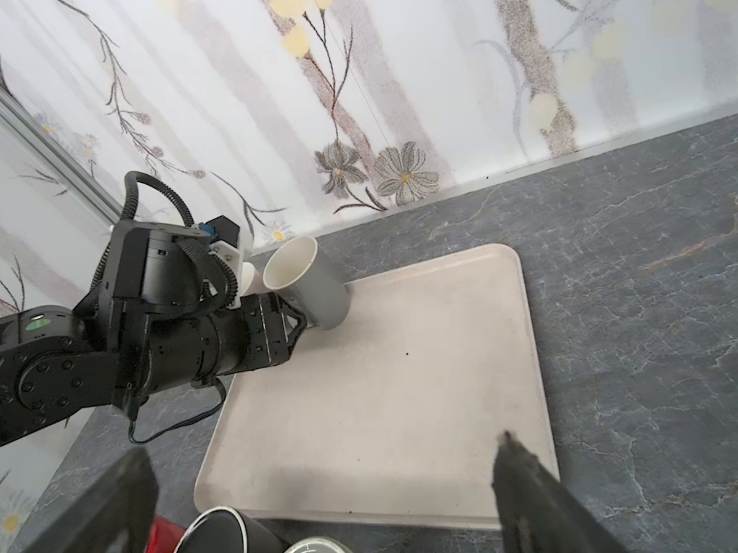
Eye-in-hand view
Looking down the gripper's axis, how far ahead of the tips is the base-up glossy grey ceramic mug located at x=304, y=279 in mm? Format: JSON
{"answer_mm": 347}
so is the base-up glossy grey ceramic mug located at x=304, y=279 left of the tool tip or what
Format: JSON
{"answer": true}
